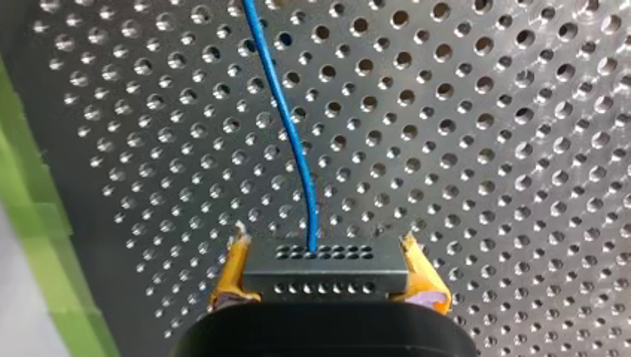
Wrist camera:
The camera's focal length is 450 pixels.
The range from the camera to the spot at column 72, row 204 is 29.5 centimetres.
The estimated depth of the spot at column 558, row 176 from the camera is 26.4 centimetres.
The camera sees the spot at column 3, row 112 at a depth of 27.0 centimetres.
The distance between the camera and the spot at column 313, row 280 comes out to 11.1 centimetres.
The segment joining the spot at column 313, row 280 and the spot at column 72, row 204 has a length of 24.4 centimetres.
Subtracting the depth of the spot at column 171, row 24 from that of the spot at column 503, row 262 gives 4.6 centimetres.
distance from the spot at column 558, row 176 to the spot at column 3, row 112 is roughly 33.3 centimetres
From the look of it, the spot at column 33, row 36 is 24.8 centimetres from the camera.
